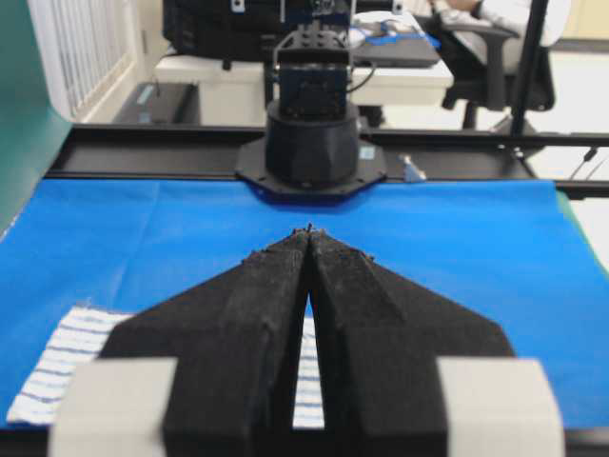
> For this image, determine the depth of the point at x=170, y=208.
75.4 centimetres
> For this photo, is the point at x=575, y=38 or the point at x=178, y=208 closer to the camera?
The point at x=178, y=208
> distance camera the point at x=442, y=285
62.3 centimetres
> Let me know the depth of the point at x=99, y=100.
230.0 centimetres
